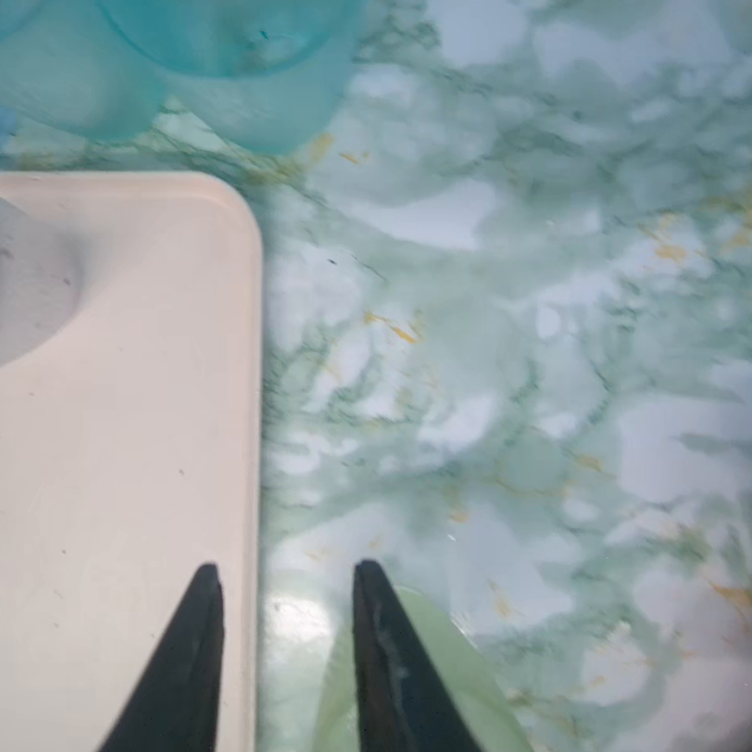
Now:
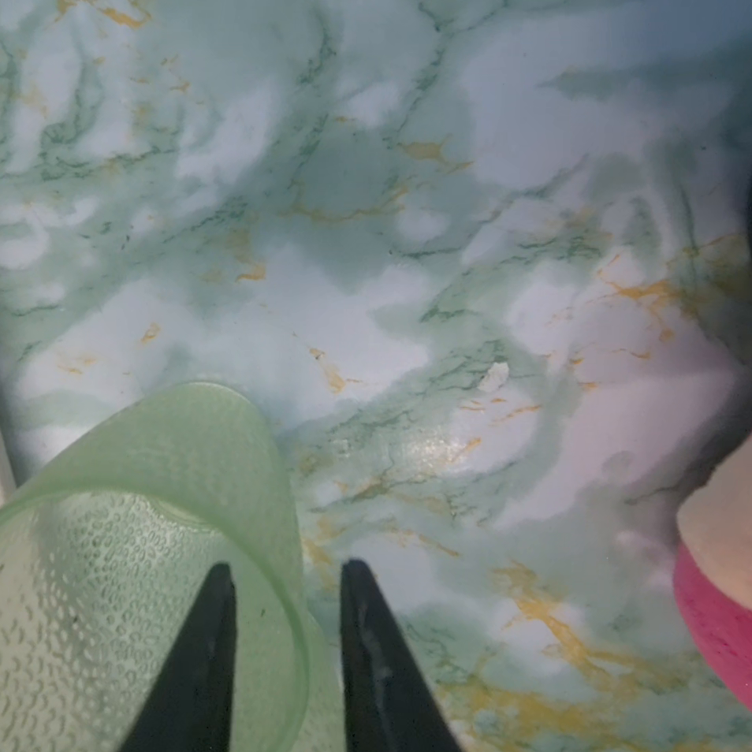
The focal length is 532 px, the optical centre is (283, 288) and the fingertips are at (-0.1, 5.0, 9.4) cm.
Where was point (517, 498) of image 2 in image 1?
[627, 732]
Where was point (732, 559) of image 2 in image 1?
out of view
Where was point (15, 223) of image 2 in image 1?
[299, 444]
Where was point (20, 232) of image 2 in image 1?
[301, 451]
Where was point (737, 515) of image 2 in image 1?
out of view
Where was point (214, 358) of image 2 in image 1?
[417, 570]
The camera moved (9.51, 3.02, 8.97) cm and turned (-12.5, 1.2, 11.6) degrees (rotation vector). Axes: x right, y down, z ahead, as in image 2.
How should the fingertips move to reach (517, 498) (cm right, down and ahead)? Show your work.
Match in image 1: (627, 732)
Lens distortion: small
Without the rotation = (627, 732) rotated by (12.5, -1.2, -11.6) degrees = (630, 497)
Shift in x = 630 - 517 = 113 px
Pixels from centre = 630 - 283 = 347 px
Depth = (focal length * move right - pixels from centre * move ahead) / shift = (532 * 9.51 - 347 * 8.97) / 113 = (5059.32 - 3112.59) / 113 = 1946.73 / 113 = 17.2 cm
Right of the camera ≈ 7.6 cm
Down from the camera ≈ 6.4 cm
Offset = (right, down, depth) - fingertips = (7.6, 6.4, 17.2) - (-0.1, 5.0, 9.4) = (7.7, 1.4, 7.8) cm
Between the fingers? no
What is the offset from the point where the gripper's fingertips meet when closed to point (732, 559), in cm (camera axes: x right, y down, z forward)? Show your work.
Match in image 1: out of view, so can't triangulate
Depth ≈ 11.8 cm
Right of the camera ≈ 9.9 cm
Down from the camera ≈ 5.7 cm
Offset = (right, down, depth) - fingertips = (9.9, 5.7, 11.8) - (-0.1, 5.0, 9.4) = (10.0, 0.7, 2.4) cm
Between the fingers? no
